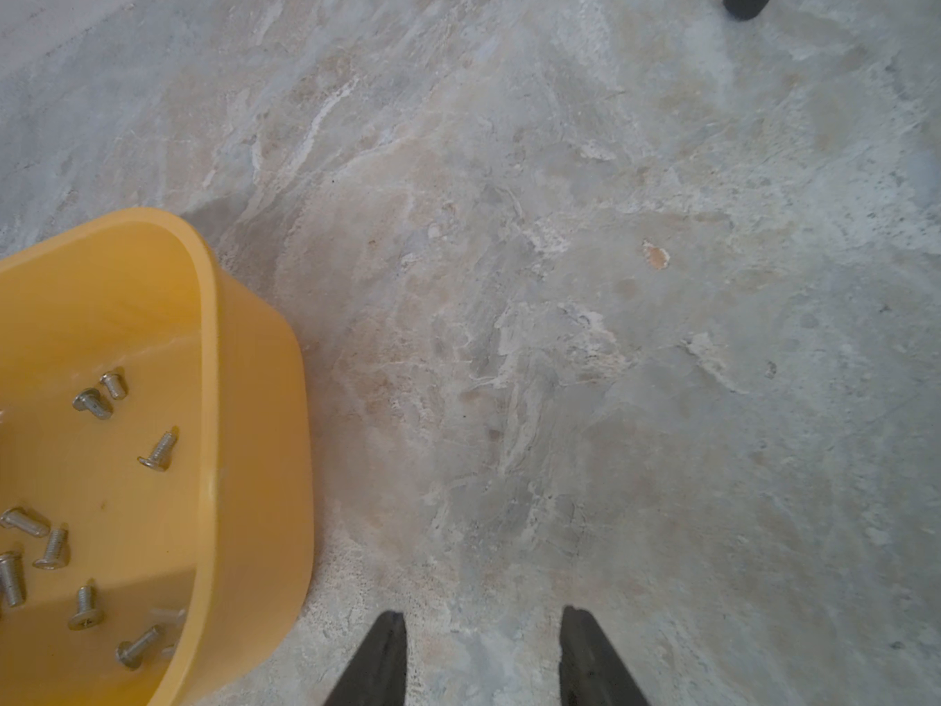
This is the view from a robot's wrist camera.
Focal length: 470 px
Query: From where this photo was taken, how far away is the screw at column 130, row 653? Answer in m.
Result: roughly 0.190 meters
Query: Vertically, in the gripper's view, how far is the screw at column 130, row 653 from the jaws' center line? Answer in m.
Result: down 0.095 meters
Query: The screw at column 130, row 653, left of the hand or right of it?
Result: left
